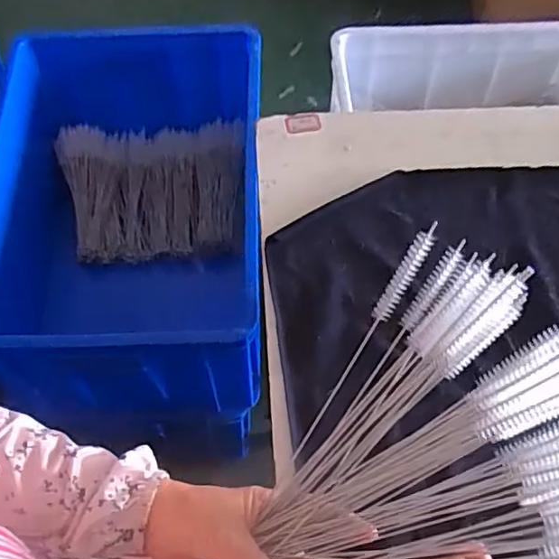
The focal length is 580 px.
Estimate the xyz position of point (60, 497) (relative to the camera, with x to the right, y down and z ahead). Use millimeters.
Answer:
(-145, 144, 348)

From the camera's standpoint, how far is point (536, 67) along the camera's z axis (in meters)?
1.178

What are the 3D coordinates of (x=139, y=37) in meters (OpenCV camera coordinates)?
(-0.242, -0.382, 1.105)

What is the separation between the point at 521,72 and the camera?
3.877ft

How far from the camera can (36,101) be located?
1154 mm

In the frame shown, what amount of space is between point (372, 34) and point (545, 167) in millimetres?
577

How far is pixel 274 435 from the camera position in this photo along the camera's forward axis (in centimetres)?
49.7

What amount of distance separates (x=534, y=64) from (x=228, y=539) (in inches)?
43.43

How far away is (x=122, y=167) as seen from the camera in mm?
1156

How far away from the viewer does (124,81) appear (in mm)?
1155

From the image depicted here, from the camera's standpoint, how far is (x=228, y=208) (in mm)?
1121

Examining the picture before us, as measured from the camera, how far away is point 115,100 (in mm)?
1167

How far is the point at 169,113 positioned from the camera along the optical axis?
1.170m

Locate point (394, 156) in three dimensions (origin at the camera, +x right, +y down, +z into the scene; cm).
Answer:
(11.4, -11.1, 64.5)
